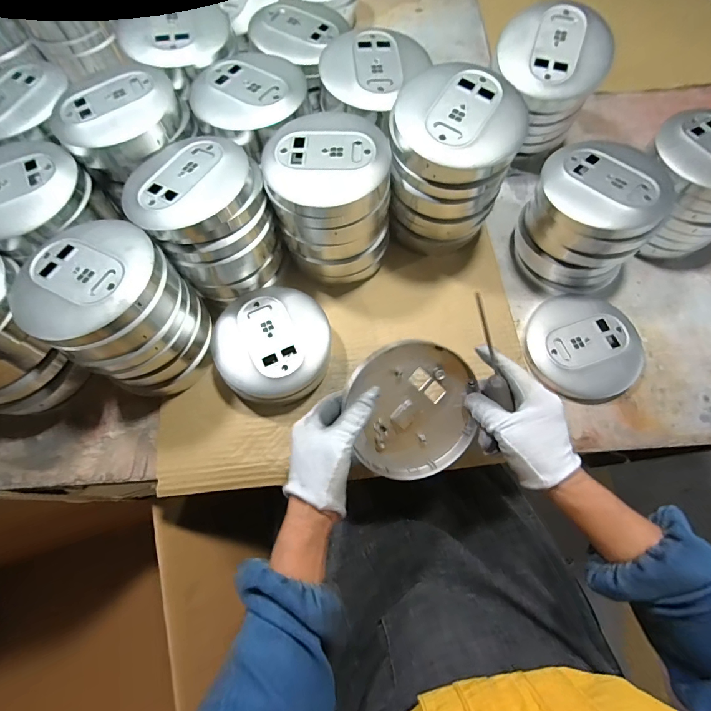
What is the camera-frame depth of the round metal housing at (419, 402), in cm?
37.6
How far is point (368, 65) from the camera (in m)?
0.444
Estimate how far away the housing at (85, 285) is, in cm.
36.6
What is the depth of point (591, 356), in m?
0.455
